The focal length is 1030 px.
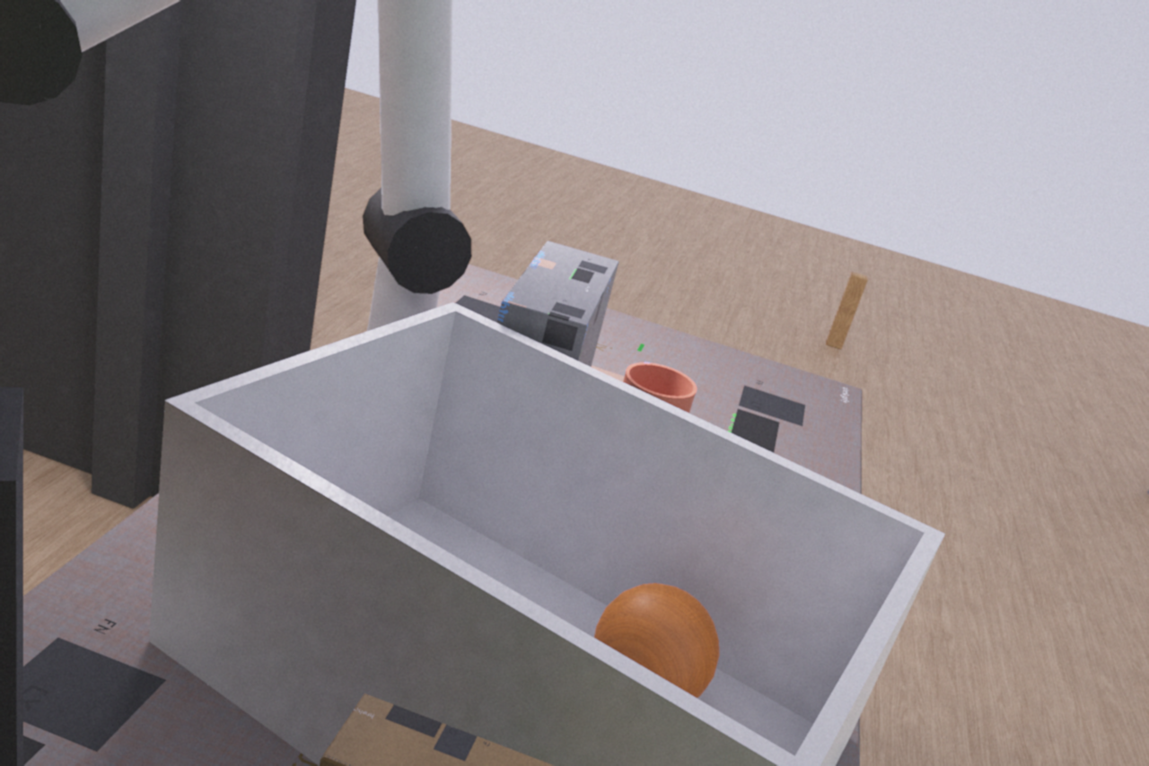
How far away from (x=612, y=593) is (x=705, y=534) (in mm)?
96

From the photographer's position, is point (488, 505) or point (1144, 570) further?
point (1144, 570)

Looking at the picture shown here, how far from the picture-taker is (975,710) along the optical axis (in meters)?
1.94

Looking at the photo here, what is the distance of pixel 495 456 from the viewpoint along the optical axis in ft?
2.56

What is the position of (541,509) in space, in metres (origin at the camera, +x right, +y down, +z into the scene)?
(-0.024, 0.094, 0.770)

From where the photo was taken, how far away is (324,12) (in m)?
1.98

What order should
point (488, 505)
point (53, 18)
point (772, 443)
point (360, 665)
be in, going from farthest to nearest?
point (772, 443) → point (488, 505) → point (53, 18) → point (360, 665)

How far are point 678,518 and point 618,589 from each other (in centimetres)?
8.2

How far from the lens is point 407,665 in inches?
20.42

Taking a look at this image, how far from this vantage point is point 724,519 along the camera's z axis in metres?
0.69

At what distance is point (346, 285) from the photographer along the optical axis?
3.03 meters

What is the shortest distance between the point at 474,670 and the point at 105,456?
157.6 centimetres

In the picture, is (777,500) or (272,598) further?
(777,500)

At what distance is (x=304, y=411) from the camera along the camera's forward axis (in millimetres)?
654

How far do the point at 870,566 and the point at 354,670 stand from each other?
32.2cm

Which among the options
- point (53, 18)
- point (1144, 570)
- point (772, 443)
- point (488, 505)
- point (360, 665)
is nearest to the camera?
point (360, 665)

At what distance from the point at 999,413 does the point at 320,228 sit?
224.5 centimetres

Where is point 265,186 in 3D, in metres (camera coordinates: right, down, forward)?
(-0.488, -0.311, 1.630)

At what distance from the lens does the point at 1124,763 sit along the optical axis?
1898 mm

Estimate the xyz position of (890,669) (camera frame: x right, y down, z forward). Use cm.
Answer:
(60.8, 55.2, 198.8)

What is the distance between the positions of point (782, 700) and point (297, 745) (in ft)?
1.06

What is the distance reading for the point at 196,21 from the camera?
155.6 cm

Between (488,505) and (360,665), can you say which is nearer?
(360,665)
